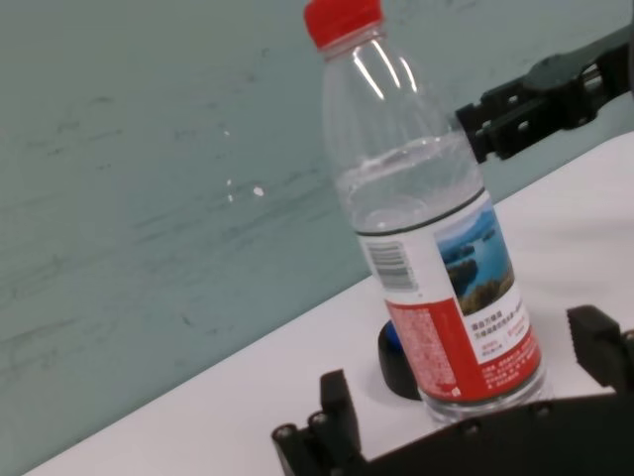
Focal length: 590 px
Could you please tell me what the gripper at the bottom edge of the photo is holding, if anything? It doesn't appear to be holding anything.
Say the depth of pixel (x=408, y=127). 9.9 inches
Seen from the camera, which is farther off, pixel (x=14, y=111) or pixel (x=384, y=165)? Pixel (x=14, y=111)
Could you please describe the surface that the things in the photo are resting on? They are resting on a plain white surface, with a grayish-green wall or panel behind it.
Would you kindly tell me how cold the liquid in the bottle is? I'm sorry, but I can't tell the liquid's temperature from the photo.
